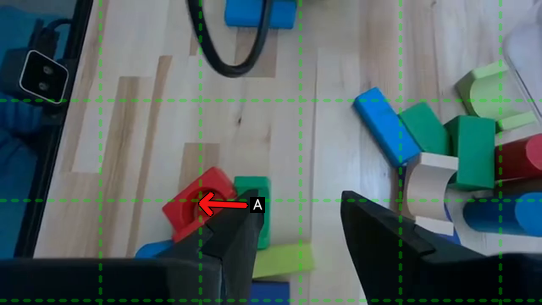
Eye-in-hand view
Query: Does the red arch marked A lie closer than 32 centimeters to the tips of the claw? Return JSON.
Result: {"value": true}
